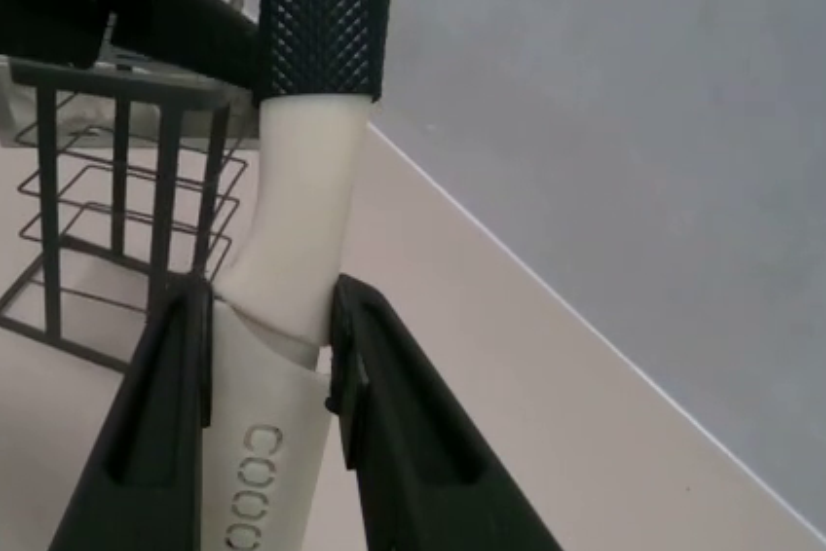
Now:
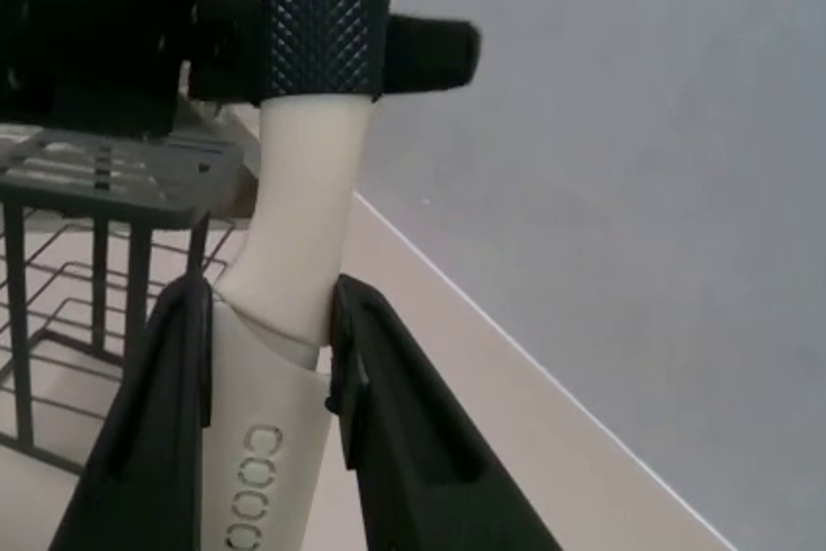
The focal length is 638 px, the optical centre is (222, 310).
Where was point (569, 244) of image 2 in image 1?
[576, 162]
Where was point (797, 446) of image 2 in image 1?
[787, 347]
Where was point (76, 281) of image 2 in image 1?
[95, 192]
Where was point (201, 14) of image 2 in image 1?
moved
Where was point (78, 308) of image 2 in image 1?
[97, 218]
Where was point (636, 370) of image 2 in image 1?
[636, 283]
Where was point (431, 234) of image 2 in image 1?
[439, 159]
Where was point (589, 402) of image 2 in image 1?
[589, 316]
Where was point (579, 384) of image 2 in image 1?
[580, 299]
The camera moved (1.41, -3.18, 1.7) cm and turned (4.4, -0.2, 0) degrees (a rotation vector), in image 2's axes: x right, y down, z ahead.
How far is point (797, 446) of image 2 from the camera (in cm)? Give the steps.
Match in image 1: (787, 347)
Lens distortion: too large to triangulate
Depth by eye ≈ 42.1 cm
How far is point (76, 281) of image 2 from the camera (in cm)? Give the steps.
Match in image 1: (95, 192)
Lens distortion: small
Without the rotation = (95, 192) rotated by (-4.4, 0.2, 0) degrees = (99, 242)
Parallax in y = 242 − 281 = -39 px
Pixels from centre = 242 − 310 = -68 px
Depth = (focal length × move down − pixels from centre × move ahead) ÷ parallax = (638 × (-3.18) − (-68) × 1.7) ÷ (-39) = (-2028.84 − (-115.6)) ÷ (-39) = -1913.24 ÷ (-39) = 49.1 cm
